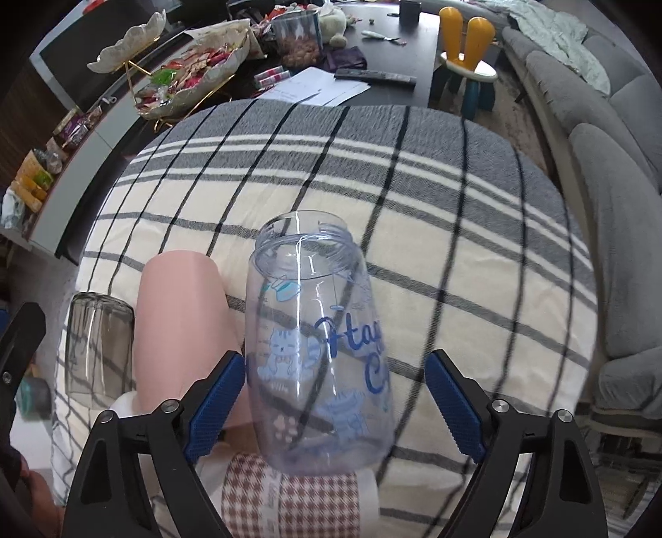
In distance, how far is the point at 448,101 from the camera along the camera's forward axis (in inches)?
35.37

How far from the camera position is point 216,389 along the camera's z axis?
0.08m

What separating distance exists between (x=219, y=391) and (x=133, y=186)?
0.31 m

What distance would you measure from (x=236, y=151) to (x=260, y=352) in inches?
8.38

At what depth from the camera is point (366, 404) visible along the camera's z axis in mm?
93

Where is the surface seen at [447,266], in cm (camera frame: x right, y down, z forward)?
(7.9, -1.3, 16.6)

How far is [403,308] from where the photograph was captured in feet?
0.53

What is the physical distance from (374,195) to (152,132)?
1.989 feet

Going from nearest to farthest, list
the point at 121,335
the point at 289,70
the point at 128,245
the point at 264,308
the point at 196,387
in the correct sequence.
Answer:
the point at 196,387 < the point at 264,308 < the point at 121,335 < the point at 128,245 < the point at 289,70

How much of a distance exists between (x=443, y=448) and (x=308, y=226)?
16.0cm

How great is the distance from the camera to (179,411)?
0.07 m

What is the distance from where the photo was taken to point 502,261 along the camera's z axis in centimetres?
16.2

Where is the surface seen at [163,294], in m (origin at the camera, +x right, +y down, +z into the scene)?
(-0.094, 0.006, 0.117)

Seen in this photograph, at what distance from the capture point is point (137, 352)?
0.11 meters

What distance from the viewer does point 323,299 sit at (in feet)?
0.33

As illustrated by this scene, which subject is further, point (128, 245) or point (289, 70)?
point (289, 70)

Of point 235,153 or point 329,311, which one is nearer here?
point 329,311
